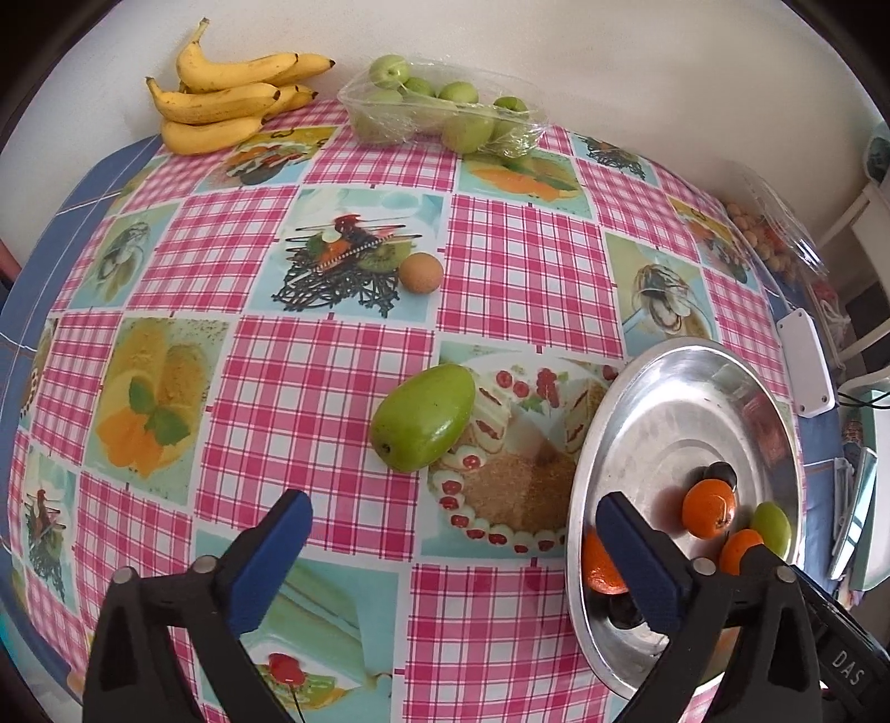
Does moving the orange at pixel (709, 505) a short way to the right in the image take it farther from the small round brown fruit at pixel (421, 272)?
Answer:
yes
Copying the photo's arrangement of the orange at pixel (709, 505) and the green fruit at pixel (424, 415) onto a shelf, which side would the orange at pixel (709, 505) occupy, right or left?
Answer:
right
